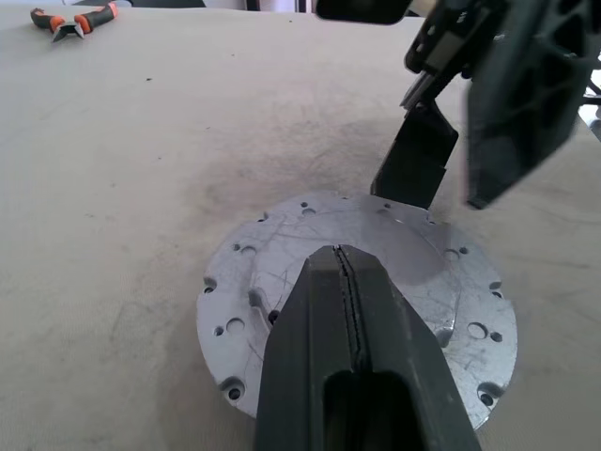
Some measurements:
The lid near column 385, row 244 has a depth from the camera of 12.7 cm.
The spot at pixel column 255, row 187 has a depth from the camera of 21.1 cm.
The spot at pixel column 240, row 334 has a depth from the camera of 10.3 cm.
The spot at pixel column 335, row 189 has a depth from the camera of 21.1 cm.
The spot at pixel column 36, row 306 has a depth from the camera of 15.1 cm.
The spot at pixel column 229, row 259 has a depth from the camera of 12.1 cm.
